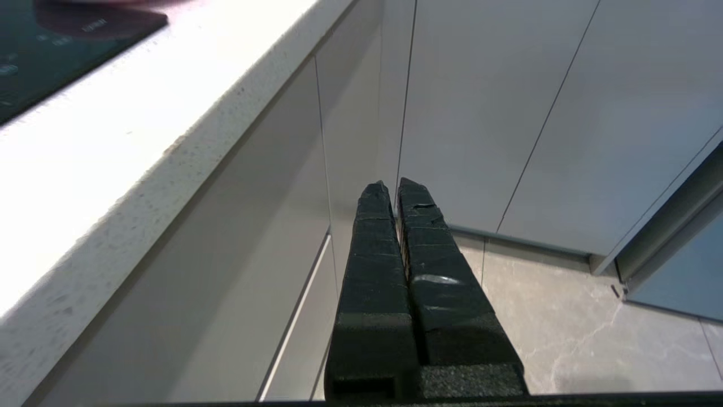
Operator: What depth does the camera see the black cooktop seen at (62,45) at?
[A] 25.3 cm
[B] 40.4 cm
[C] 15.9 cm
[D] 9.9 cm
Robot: [A]
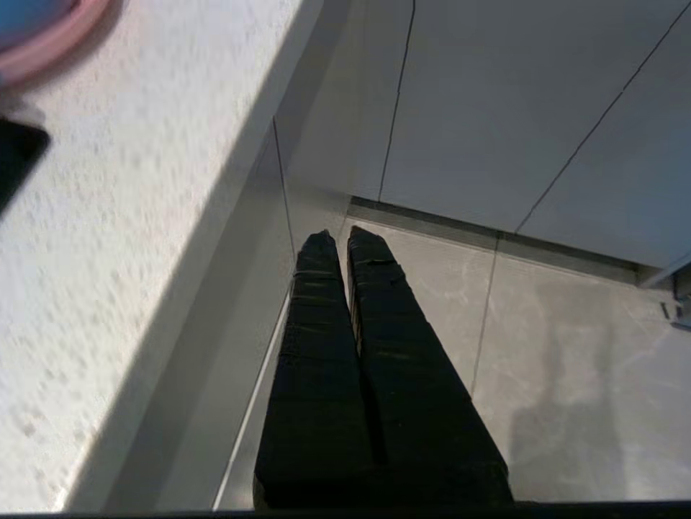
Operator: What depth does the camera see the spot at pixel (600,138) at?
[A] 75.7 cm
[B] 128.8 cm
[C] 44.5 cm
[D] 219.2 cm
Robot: [A]
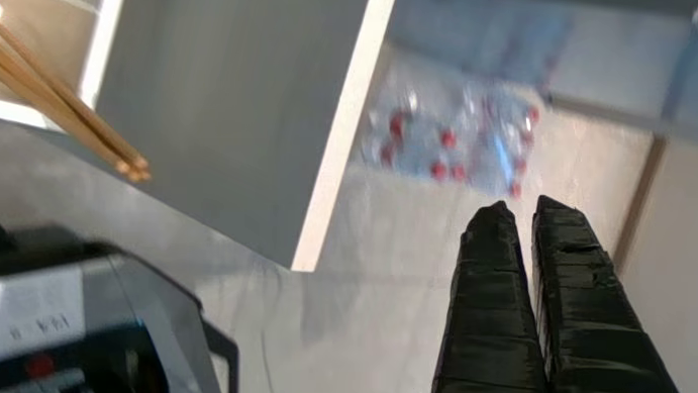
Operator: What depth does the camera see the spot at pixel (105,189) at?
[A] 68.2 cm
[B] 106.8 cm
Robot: [B]
